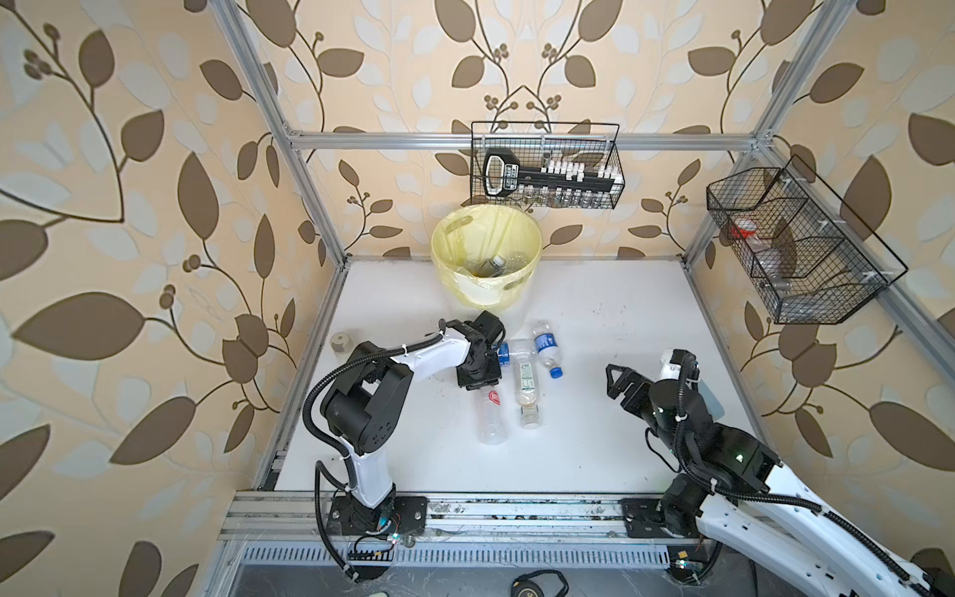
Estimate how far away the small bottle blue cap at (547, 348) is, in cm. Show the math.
Opposite edges: (541, 320), (553, 377)
Actual size: about 16.1 cm
Size in pixels = sqrt((553 - 541)^2 + (377 - 320)^2) = 58 px
Focal length: about 370 px
Depth = focal length * actual size / size in pixels = 370 * 16.1 / 58 = 102.7 cm
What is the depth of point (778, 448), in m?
0.879
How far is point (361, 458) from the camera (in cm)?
51.1
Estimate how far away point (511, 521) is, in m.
0.757
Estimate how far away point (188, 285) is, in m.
0.661
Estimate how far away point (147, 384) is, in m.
0.585
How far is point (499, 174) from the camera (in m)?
0.862
